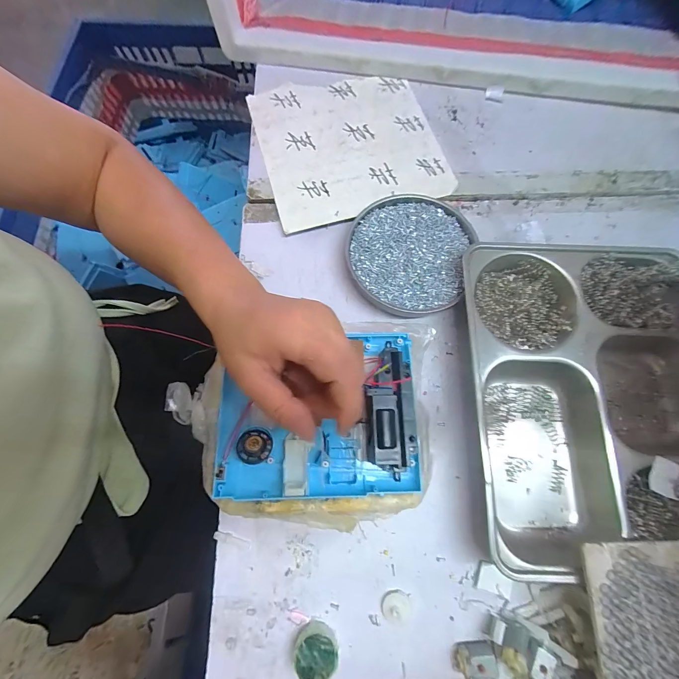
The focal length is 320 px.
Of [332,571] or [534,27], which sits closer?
[332,571]

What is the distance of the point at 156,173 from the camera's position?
29.9 centimetres

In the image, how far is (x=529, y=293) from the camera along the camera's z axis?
0.32 metres

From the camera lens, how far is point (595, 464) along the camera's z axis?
11.04 inches

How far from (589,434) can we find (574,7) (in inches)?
22.11

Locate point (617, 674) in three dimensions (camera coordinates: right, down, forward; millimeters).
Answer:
(184, 222, 211)

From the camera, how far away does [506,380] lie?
0.993ft

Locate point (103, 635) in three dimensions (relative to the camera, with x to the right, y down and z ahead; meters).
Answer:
(-0.496, 0.622, 0.670)

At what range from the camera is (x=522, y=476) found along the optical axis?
288 millimetres

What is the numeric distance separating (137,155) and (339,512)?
36.2cm

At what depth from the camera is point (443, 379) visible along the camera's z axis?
1.039ft

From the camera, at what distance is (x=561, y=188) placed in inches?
14.80

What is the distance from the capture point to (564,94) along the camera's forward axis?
404 millimetres

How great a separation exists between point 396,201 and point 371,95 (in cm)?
18.4

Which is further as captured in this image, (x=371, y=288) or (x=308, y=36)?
(x=308, y=36)

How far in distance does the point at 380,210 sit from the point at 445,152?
131 mm

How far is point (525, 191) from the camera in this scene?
0.37 metres

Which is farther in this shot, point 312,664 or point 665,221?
point 665,221

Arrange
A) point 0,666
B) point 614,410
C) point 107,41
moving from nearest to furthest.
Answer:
1. point 614,410
2. point 0,666
3. point 107,41

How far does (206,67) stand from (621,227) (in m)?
1.15

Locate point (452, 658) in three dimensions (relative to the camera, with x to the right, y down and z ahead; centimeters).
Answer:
(8.9, 25.2, 25.2)

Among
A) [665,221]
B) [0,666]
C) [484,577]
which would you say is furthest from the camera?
[0,666]

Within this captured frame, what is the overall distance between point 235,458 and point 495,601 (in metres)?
0.24
